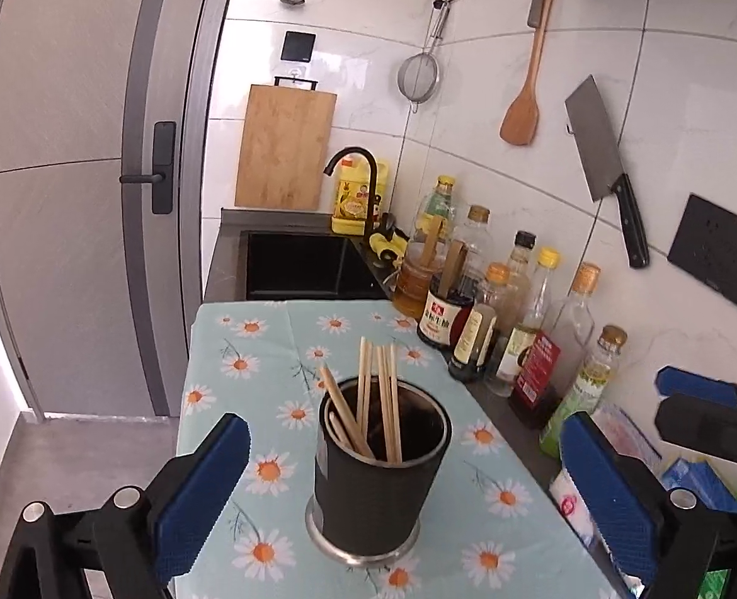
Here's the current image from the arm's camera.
Say how far the black metal utensil cup seen at (379, 486) is from the cleaver seen at (605, 165). Report lengths in m. No need to be exact. Format: JSON Answer: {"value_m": 0.49}
For this image, is the black metal utensil cup seen at (379, 486) less than 0.1 m away from the camera? Format: JSON Answer: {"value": false}
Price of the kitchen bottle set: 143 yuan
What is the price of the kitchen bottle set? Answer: 143 yuan
Between the black sink seen at (305, 269) and the cleaver seen at (605, 165), which is at greater depth? Format: JSON Answer: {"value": "black sink"}
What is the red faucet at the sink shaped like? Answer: The faucet is black, not red, and it has a curved neck.
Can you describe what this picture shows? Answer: A gripper faces a dark cup of wooden chopsticks on a flowered cloth in a kitchen, with bottles along the wall and a sink behind.
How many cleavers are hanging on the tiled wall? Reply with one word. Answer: One
